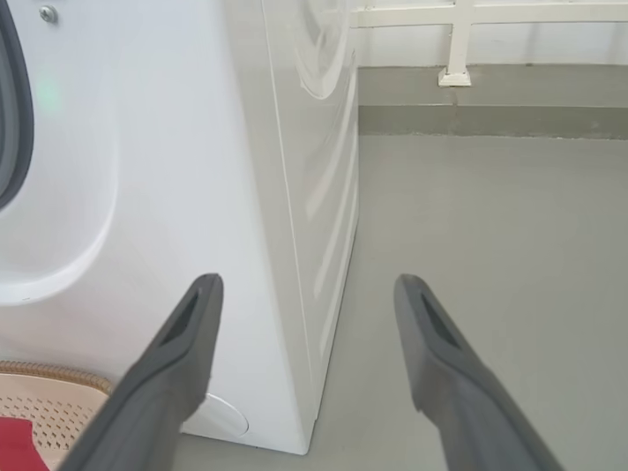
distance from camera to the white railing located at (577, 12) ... 830 mm
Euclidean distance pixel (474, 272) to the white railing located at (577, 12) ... 605 mm
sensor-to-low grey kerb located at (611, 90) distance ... 884 mm
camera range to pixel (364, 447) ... 442 mm
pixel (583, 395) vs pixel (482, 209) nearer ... pixel (583, 395)
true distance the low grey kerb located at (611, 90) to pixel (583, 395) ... 707 mm
